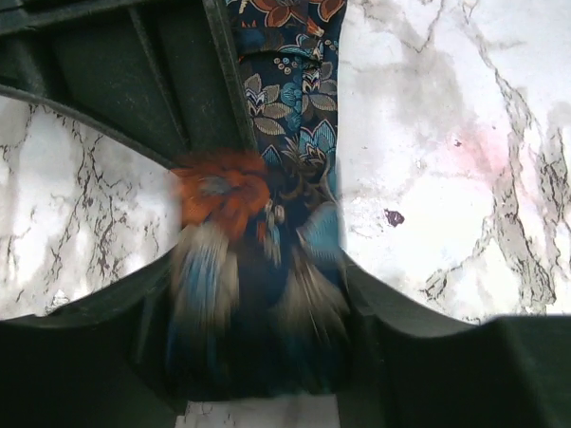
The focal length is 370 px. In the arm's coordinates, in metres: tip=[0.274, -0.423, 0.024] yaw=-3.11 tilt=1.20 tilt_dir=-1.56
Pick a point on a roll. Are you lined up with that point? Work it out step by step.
Roll: pixel (248, 257)
Going straight down, the gripper lands at: (263, 251)
Error right in the picture ≈ -0.003 m
Error up in the picture ≈ -0.011 m
Picture right, in the arm's axes = (cos(yaw), sin(yaw)) = (cos(-3.11), sin(-3.11)) = (-1.000, -0.032)
Picture up, in the arm's axes = (-sin(yaw), cos(yaw)) = (0.032, -1.000)
Move = error right · picture right + error up · picture up = -0.003 · (-1.000, -0.032) + (-0.011) · (0.032, -1.000) = (0.003, 0.011) m
New position = tip + move = (0.274, -0.423) + (0.003, 0.011) = (0.277, -0.412) m
Distance to move = √(0.003² + 0.011²) = 0.011 m
Lined up (within 0.02 m)? 0.011 < 0.02, so yes
